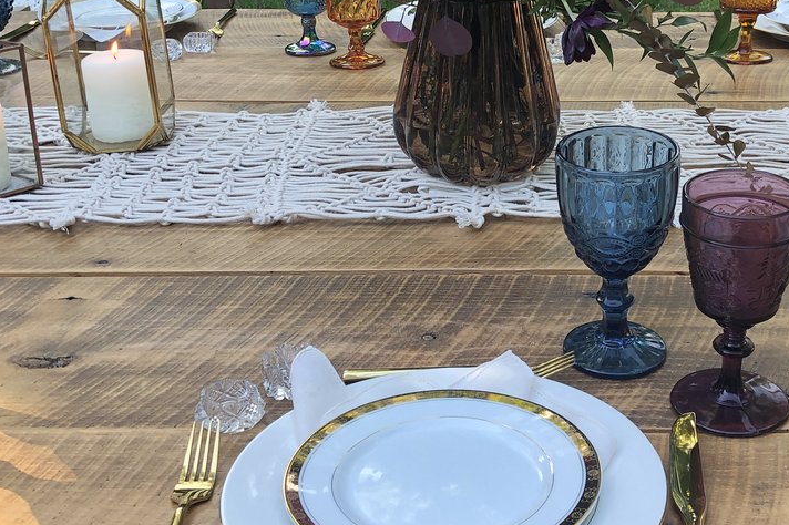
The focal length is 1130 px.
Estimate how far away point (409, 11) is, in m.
1.667
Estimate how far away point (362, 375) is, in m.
0.812
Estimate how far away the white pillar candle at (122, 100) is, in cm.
124.6
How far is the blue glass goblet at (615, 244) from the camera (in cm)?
81.6
